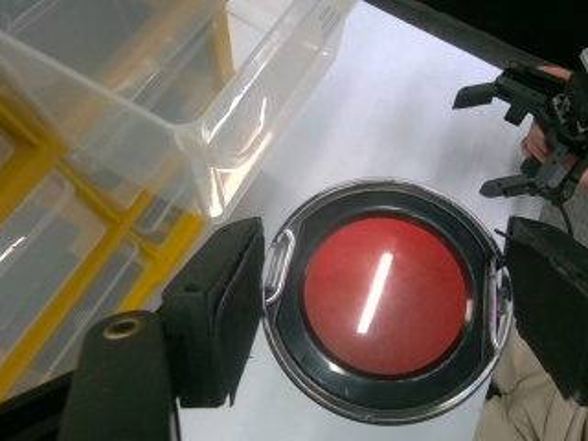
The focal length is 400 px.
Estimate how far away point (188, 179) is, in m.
0.144
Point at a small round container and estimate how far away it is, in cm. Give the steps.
Location: (386, 283)
Edge pixels: (265, 302), (509, 302)
Apparent span = 509 - 265 = 244 px
True span: about 5.1 cm
Distance from the camera = focal length * true span / apparent span = 400 * 5.1 / 244 = 8.4 cm
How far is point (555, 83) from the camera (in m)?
0.372
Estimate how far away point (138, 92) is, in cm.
21.4
